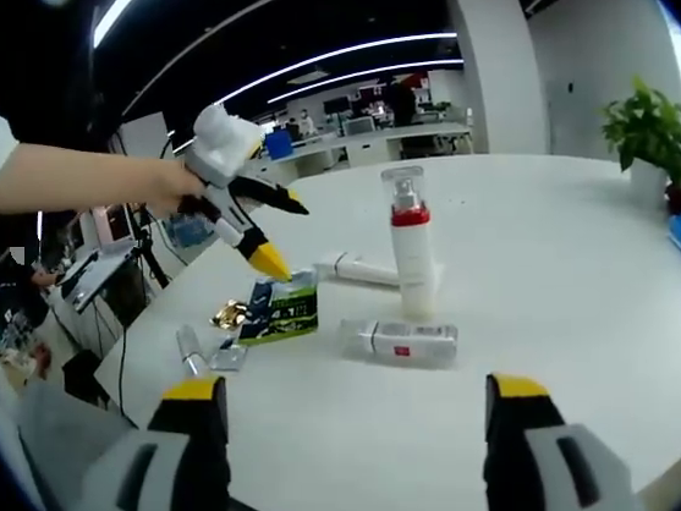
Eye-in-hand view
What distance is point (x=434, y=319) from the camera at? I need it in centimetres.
27.2
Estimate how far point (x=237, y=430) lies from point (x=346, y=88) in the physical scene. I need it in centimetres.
619.5
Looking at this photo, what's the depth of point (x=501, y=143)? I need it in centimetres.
207.0
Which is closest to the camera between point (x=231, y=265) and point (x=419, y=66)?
point (x=231, y=265)
